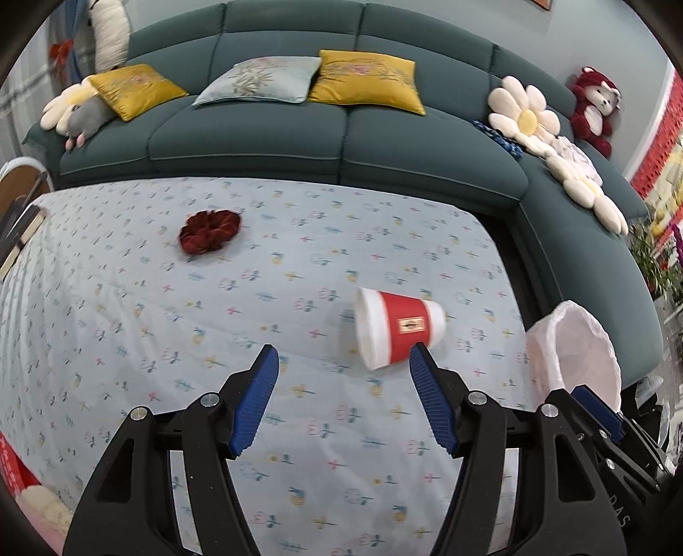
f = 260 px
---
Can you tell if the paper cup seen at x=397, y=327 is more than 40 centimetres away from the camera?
nope
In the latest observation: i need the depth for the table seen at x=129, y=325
23.8 centimetres
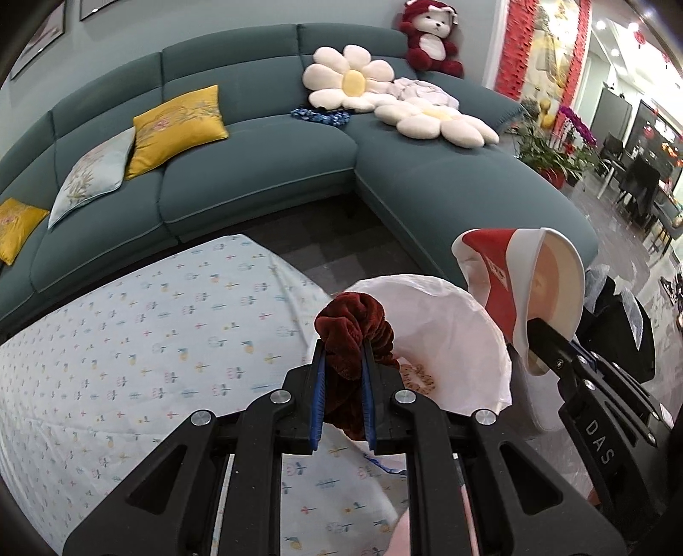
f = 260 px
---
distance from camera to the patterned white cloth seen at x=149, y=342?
30.6 centimetres
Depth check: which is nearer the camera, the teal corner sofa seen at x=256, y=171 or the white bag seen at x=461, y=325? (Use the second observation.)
the white bag
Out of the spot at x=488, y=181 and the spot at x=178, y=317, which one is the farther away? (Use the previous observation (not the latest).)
the spot at x=488, y=181
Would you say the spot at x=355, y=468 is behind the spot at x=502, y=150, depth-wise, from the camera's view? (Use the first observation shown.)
nope
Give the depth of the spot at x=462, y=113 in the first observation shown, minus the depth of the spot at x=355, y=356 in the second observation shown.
89.9 centimetres
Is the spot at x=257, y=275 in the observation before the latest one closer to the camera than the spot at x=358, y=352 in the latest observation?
nope
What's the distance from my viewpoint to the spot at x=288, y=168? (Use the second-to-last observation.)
76.7 centimetres
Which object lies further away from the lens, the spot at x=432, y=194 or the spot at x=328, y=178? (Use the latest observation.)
the spot at x=328, y=178
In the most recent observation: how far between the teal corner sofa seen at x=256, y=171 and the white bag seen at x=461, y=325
71.6 centimetres
